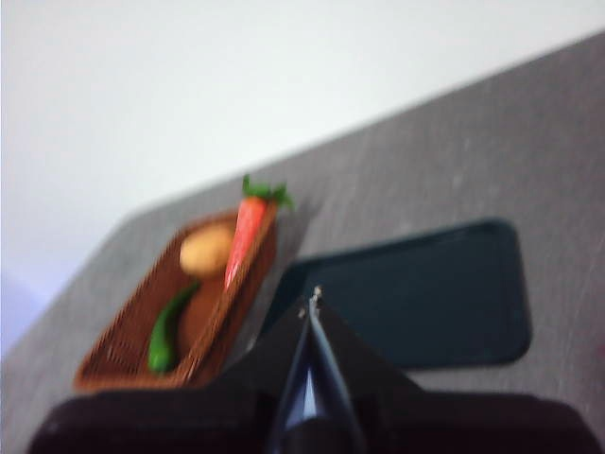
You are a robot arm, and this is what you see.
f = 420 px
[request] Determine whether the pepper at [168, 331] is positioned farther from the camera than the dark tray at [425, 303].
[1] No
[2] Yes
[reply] 2
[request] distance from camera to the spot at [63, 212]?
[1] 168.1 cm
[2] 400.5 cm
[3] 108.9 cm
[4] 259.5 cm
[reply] 3
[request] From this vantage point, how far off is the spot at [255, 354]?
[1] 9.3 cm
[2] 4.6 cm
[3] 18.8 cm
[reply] 1
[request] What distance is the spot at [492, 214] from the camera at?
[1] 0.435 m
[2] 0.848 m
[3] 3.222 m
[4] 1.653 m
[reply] 1
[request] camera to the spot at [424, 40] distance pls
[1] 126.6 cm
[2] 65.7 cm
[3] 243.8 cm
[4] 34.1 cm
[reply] 2
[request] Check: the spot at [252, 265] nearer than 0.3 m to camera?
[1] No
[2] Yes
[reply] 1
